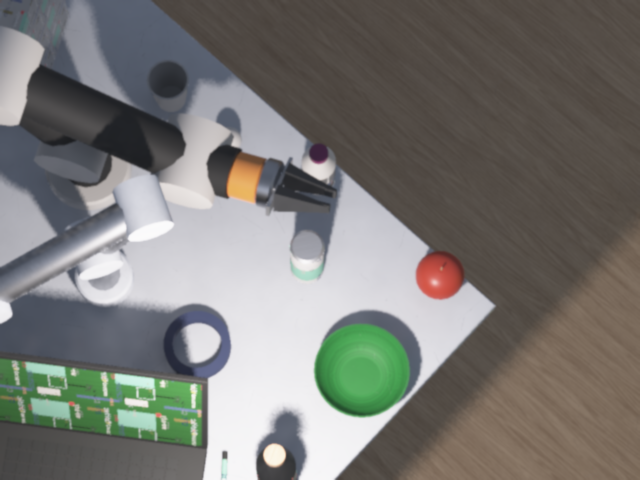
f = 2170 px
(1) How far is the cup at column 168, row 84 from where the picture was taken? No need to be exact.
Solution: 3.5 metres
(2) How far is the bottle at column 320, row 163 from where the picture was taken? No need to be exact.
Solution: 3.3 metres
(3) How far is the spot at column 186, row 460 from where the picture was taken? No need to be exact.
Solution: 3.3 metres
